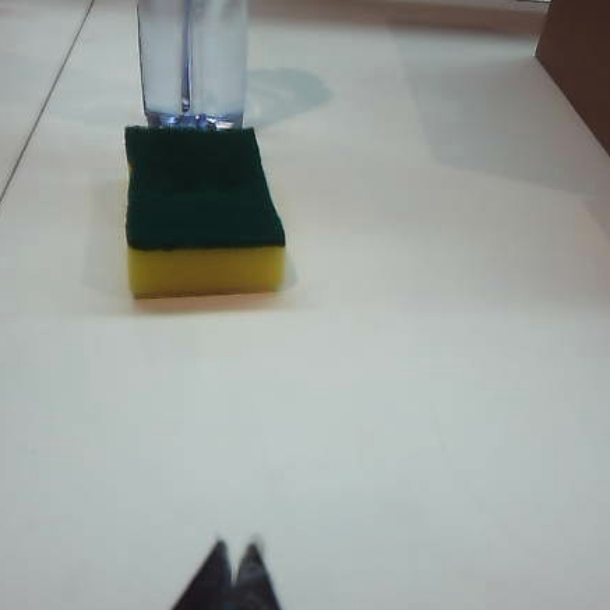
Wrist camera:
width of the sponge in centimeters?

6.8 cm

